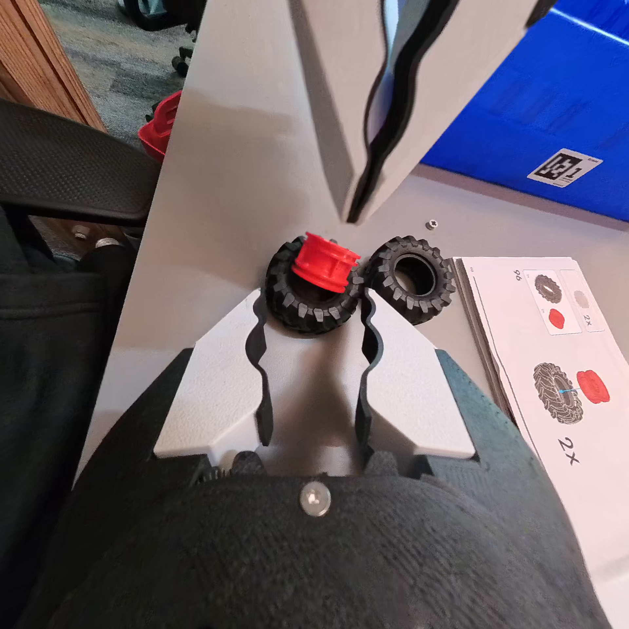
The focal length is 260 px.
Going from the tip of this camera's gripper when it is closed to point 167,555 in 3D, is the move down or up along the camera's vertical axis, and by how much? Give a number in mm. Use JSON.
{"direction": "down", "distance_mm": 53}

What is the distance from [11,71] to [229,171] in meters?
0.519

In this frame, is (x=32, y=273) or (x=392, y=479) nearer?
(x=392, y=479)

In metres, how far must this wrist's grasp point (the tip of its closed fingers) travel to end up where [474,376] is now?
0.120

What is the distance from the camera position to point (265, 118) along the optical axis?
20.9 centimetres

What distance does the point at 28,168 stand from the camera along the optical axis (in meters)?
0.194

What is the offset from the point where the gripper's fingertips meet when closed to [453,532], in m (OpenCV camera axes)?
(0.024, 0.052, -0.107)

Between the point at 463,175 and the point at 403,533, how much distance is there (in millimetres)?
281

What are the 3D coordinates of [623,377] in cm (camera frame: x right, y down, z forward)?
(22.8, 4.6, 19.5)

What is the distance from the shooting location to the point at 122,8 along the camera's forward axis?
1.232 meters

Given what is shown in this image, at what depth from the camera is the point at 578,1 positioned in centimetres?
26.0

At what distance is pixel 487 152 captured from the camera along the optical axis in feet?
0.703

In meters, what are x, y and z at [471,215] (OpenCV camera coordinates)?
(0.133, -0.084, 0.224)

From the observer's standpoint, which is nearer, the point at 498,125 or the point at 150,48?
the point at 498,125

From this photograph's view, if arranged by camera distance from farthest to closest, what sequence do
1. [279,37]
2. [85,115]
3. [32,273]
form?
[85,115], [279,37], [32,273]

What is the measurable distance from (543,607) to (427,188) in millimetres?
246

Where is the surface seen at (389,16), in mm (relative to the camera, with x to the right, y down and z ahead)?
(79, -313, 277)

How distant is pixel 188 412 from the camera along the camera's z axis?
2.73 inches

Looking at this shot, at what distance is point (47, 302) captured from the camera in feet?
0.453

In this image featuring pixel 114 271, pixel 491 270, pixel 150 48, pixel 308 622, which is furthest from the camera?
pixel 150 48

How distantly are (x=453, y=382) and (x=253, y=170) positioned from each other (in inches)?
7.35

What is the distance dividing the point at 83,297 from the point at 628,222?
1.576ft

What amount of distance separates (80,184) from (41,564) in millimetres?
230

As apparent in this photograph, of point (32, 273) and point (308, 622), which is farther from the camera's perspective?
point (32, 273)

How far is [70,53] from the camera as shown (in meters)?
1.086

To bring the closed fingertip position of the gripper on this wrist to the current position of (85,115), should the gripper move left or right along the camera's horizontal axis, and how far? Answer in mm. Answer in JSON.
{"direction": "left", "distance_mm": 480}

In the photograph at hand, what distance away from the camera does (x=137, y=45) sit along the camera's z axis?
118.1 centimetres
